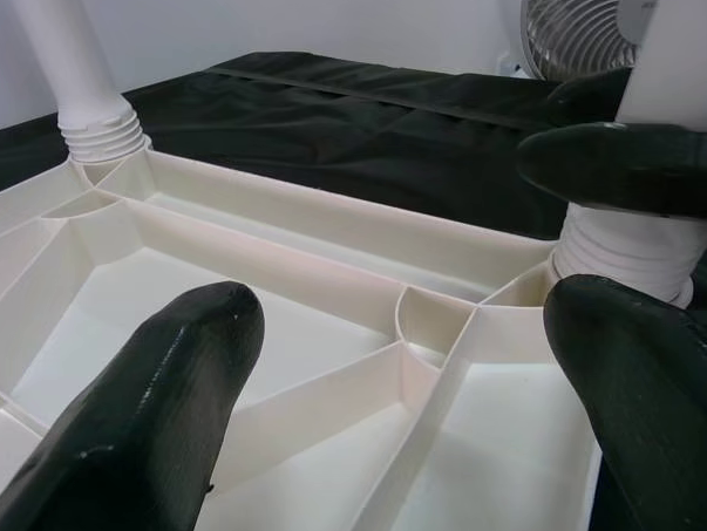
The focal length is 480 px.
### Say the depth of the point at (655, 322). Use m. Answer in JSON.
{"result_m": 0.071}

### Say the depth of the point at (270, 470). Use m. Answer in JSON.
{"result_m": 0.167}

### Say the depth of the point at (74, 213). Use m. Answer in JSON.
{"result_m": 0.282}

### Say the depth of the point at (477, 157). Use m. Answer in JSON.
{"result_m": 0.375}

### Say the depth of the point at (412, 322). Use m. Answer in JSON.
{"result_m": 0.207}

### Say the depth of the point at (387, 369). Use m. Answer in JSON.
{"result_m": 0.186}

